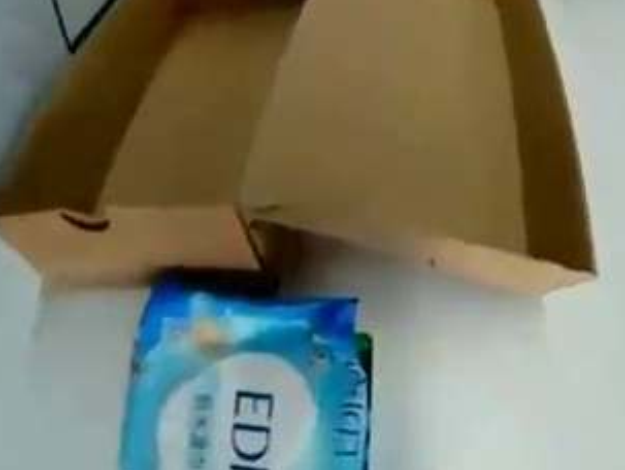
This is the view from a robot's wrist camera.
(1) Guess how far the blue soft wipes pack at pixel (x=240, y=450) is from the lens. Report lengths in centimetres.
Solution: 17.0 cm
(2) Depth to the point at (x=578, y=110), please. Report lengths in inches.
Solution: 11.3 in
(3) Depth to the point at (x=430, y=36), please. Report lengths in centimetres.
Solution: 25.4 cm
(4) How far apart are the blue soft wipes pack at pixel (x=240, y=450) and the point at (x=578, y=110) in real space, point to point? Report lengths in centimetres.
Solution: 32.6 cm
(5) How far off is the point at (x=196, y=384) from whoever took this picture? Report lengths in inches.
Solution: 7.3 in
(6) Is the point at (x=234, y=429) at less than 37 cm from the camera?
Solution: yep
